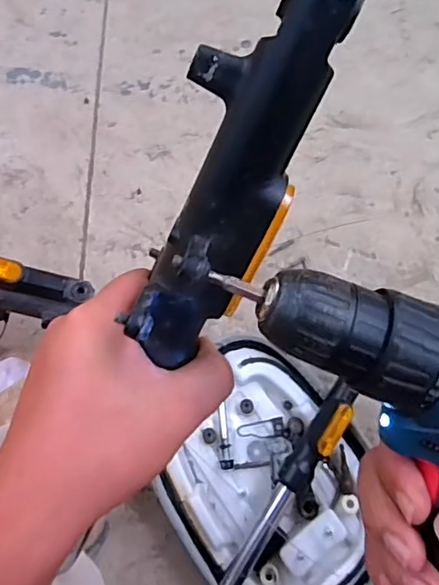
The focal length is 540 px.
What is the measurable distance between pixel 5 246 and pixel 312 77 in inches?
30.56

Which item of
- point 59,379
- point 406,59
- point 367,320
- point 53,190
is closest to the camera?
point 367,320

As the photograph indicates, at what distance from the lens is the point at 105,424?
24.0 centimetres

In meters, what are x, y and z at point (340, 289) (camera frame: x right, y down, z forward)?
(0.049, -0.002, 0.224)

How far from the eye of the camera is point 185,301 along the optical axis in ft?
0.824

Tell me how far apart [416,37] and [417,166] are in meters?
0.282

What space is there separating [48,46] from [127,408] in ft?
3.206

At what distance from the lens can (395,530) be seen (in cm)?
24.9

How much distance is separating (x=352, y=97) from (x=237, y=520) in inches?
28.29

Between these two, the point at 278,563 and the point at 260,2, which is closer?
the point at 278,563

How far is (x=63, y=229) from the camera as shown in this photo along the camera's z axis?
2.928 ft

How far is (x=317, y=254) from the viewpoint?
2.966ft

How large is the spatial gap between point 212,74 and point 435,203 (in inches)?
32.48

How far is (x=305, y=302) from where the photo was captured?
218mm

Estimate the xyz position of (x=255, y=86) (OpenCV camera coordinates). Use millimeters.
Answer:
(15, -84, 211)

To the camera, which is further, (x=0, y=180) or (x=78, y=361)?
(x=0, y=180)

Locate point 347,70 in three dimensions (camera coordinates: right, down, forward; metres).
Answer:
(0.236, -0.412, 0.962)

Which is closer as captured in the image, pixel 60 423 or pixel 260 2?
pixel 60 423

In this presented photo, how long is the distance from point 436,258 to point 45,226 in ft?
2.155

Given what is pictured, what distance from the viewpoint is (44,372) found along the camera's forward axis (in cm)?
25.3

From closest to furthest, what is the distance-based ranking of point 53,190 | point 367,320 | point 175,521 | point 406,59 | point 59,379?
1. point 367,320
2. point 59,379
3. point 175,521
4. point 53,190
5. point 406,59

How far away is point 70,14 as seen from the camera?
40.16 inches

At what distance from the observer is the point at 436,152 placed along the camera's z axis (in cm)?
96.8
